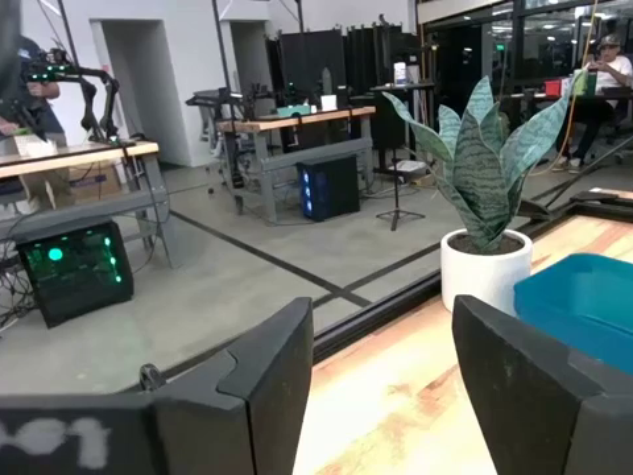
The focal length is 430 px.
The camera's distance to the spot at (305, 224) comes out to 3.6 m.
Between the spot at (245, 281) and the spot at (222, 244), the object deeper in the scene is the spot at (222, 244).
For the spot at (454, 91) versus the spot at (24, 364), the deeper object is the spot at (454, 91).
